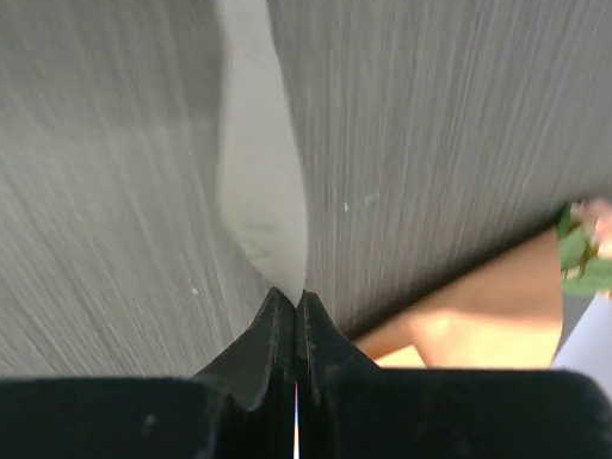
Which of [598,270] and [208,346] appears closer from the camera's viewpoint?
[208,346]

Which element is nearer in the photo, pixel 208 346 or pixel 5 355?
pixel 5 355

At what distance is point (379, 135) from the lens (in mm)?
257

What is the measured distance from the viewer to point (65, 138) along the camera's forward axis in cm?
18.3

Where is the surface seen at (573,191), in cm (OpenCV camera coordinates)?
(22.7, -3.2, 39.6)

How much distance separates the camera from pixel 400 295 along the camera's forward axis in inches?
14.72

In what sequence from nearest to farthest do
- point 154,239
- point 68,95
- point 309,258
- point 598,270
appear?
1. point 68,95
2. point 154,239
3. point 309,258
4. point 598,270

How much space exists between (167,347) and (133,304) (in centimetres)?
4.8

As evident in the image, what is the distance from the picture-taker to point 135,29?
171 mm

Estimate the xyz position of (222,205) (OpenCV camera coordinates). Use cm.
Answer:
(-4.2, -1.2, 23.8)

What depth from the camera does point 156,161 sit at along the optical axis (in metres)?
0.207

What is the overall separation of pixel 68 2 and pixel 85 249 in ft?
0.353

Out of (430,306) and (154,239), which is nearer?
(154,239)

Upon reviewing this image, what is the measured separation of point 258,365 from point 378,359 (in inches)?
11.76

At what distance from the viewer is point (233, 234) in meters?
0.254

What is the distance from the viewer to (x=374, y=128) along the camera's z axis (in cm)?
25.2

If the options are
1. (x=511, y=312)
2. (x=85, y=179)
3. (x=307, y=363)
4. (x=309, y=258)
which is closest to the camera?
(x=307, y=363)

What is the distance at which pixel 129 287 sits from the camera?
244 mm

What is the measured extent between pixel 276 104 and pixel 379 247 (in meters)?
0.141

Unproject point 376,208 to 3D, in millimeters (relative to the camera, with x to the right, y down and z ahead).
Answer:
(44, -13, 294)

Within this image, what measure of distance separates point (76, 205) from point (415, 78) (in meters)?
0.175

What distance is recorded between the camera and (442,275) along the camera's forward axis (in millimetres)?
384

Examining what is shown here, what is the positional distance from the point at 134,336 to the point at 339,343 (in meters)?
0.205
